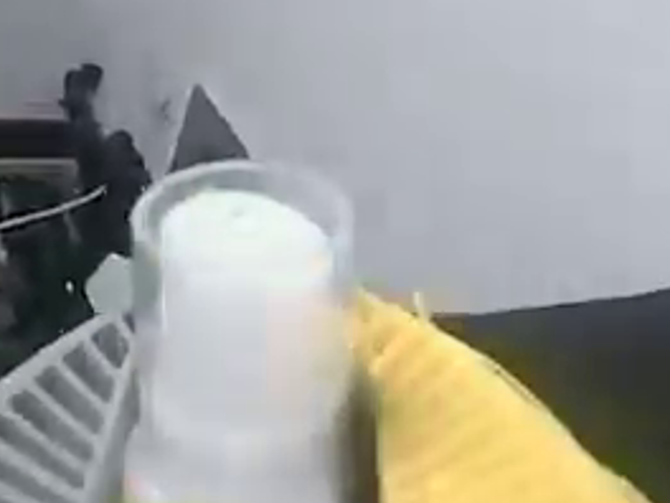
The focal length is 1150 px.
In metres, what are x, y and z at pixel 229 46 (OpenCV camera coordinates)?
(-0.139, -0.268, 1.497)

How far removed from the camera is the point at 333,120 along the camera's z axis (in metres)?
1.31

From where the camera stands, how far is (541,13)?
98.9 centimetres

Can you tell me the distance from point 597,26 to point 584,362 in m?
0.31

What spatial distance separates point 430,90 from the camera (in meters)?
1.14

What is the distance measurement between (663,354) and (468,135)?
36.8cm

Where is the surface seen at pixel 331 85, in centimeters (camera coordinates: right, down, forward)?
(-0.4, -18.9, 130.2)

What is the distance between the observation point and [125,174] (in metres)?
1.82

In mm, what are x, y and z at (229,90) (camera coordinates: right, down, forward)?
(-140, -213, 1514)

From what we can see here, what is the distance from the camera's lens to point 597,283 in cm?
97.2

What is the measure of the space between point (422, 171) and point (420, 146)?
26 mm

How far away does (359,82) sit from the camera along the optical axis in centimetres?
125.4

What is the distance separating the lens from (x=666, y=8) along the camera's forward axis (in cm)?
86.6

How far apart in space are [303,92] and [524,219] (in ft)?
1.34

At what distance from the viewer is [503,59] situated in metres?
1.04

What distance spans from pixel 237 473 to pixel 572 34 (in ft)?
2.93

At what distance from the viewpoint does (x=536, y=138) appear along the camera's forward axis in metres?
1.02
